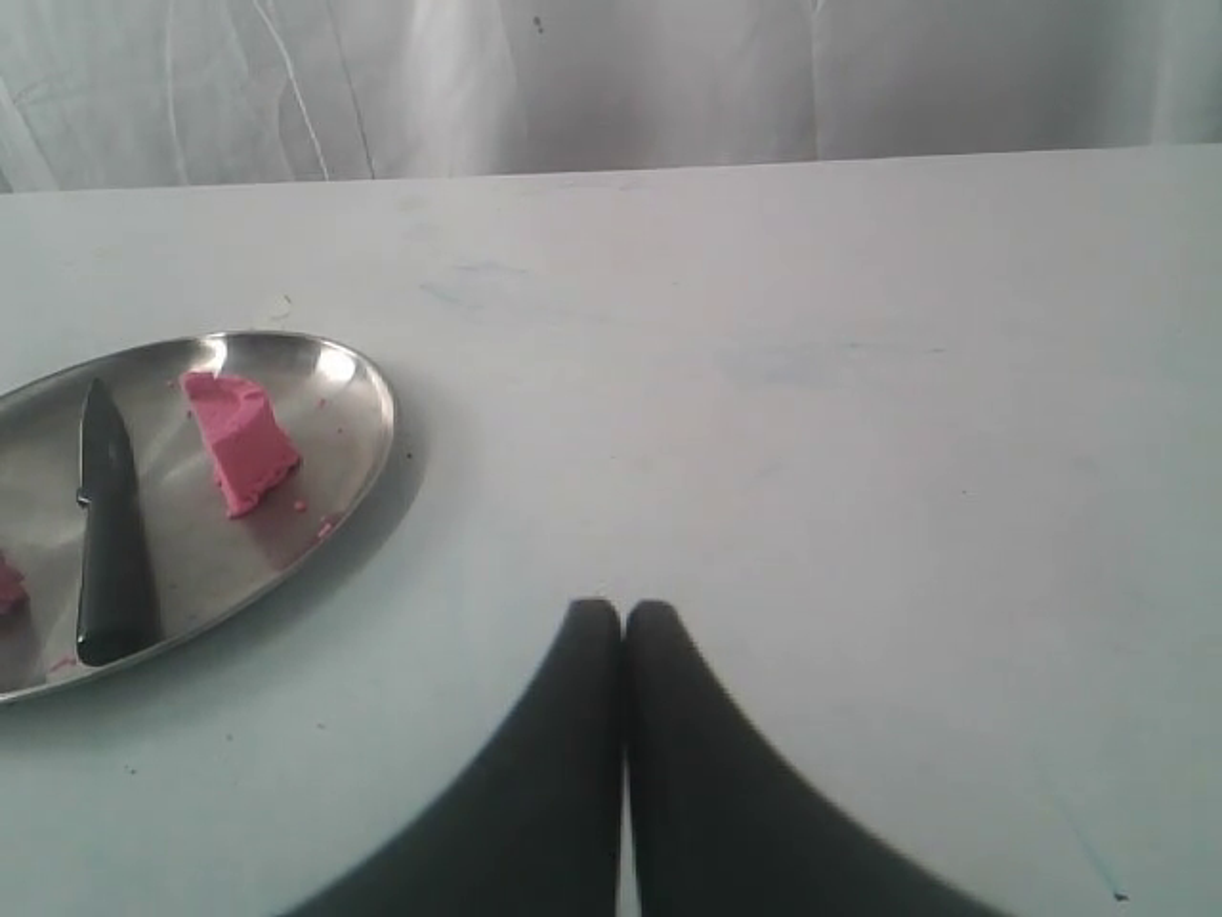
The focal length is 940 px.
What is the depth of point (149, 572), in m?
0.421
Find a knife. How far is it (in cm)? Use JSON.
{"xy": [117, 616], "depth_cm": 38.5}
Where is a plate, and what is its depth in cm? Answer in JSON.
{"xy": [218, 562], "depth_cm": 42.4}
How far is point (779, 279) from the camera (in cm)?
59.1
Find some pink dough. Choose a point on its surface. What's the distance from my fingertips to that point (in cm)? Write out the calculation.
Where the fingertips would meet: at (604, 664), depth: about 12.0 cm
Pink dough: at (252, 453), depth: about 45.1 cm
Ahead = object depth - fingertip depth = 45.1 - 12.0 = 33.1 cm
Right of the fingertips: about -16.9 cm
Down from the fingertips: about -1.3 cm
Straight-line distance = sqrt(ahead^2 + right^2 + down^2) = sqrt(33.1^2 + (-16.9)^2 + (-1.3)^2) = 37.2 cm
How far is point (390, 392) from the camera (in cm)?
50.6
